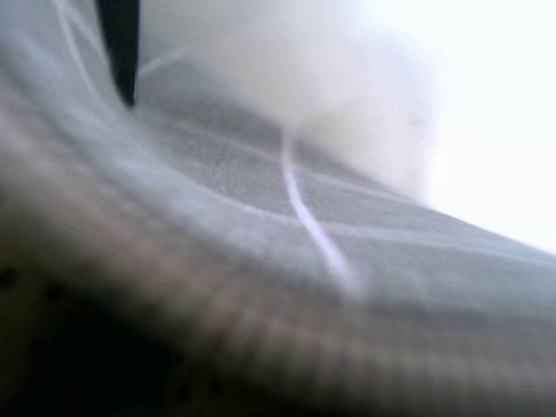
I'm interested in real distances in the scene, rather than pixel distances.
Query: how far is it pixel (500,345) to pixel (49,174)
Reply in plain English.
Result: Looks like 123 millimetres.
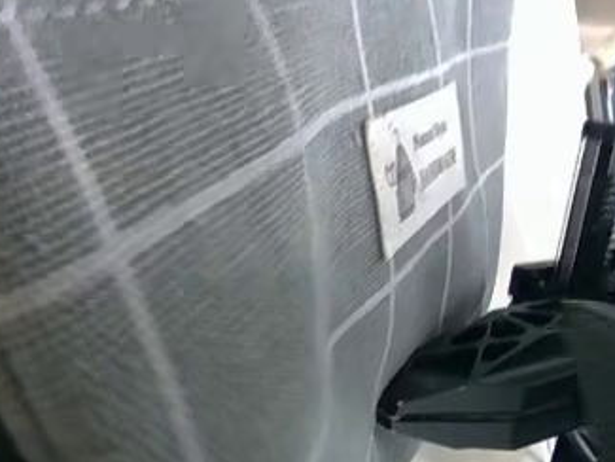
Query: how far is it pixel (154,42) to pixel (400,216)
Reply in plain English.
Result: Looks like 73 millimetres.
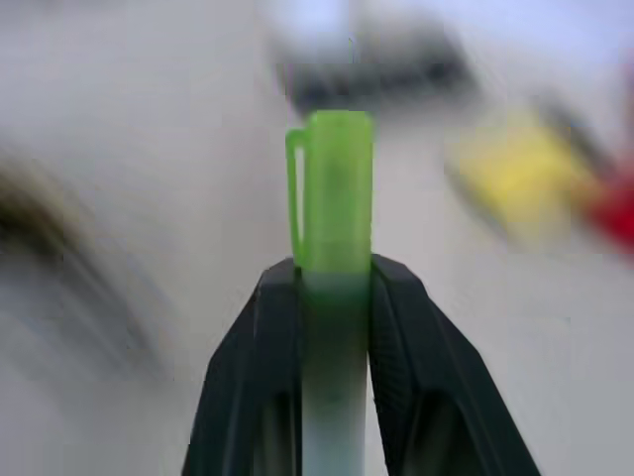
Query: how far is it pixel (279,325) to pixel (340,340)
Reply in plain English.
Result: Looks like 22 millimetres.
